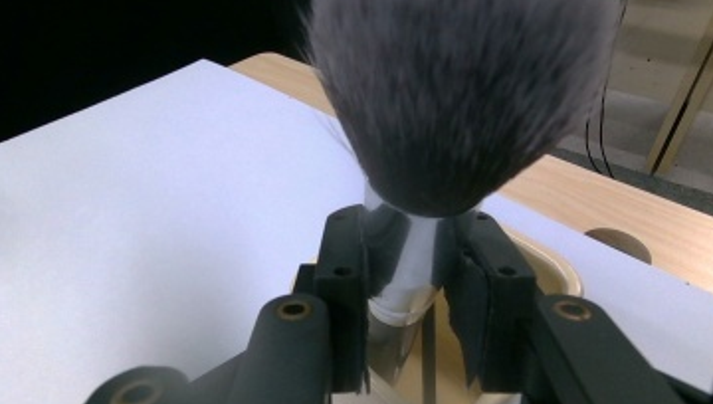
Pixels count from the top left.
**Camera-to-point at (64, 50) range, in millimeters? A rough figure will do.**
789

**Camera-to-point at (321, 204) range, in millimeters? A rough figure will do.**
349

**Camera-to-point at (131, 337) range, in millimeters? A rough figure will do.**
270

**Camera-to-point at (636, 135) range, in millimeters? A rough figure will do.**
1279

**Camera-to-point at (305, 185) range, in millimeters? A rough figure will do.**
370

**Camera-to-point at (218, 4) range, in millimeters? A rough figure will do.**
970

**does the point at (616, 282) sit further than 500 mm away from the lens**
No

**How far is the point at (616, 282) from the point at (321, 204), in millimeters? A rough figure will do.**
216

